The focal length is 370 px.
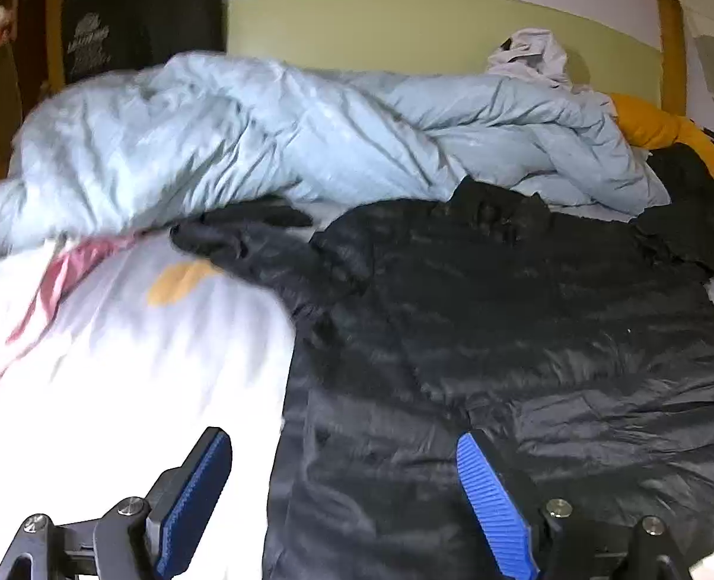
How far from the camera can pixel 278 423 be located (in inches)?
9.14

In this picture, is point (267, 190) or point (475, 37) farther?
point (475, 37)

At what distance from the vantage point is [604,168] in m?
0.603

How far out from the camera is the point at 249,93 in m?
0.556

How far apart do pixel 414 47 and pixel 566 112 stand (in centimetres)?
46.5

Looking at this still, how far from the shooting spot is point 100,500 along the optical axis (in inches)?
6.33

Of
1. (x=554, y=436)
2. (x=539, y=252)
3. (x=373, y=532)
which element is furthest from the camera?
(x=539, y=252)

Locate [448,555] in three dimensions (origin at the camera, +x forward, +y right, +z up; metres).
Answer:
(0.138, 0.047, -0.127)

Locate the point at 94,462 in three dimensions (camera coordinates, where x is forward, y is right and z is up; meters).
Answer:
(0.186, -0.186, -0.116)

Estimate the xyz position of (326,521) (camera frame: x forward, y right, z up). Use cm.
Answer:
(14.9, -1.4, -11.1)

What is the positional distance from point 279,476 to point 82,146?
24.82 inches

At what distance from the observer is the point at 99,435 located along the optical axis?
0.208m

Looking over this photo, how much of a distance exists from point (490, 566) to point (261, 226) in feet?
1.326

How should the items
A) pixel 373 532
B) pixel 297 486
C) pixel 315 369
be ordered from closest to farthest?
pixel 373 532
pixel 297 486
pixel 315 369

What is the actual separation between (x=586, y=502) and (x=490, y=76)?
739 millimetres

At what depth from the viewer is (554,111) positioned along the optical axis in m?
0.580

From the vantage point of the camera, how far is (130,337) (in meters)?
0.321

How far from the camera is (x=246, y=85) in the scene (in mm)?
552

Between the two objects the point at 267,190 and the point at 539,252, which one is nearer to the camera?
the point at 539,252

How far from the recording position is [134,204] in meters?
0.496

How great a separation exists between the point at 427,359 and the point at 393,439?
3.42 inches

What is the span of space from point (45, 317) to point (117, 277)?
0.128 m

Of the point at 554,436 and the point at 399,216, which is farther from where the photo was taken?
the point at 399,216
